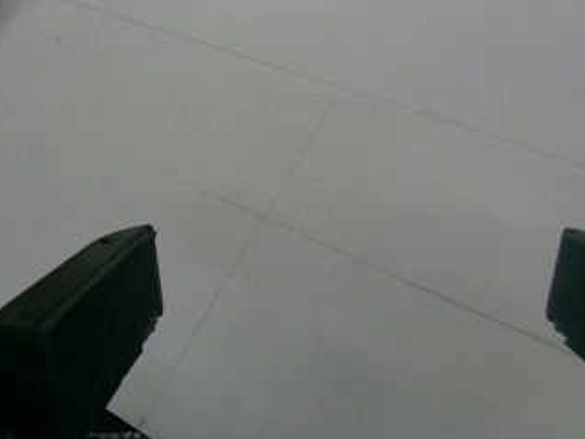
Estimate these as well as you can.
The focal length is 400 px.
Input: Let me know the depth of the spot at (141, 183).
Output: approx. 22.6 centimeters
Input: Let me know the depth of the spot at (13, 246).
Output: approx. 22.0 centimeters
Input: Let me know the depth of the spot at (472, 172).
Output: approx. 20.1 centimeters
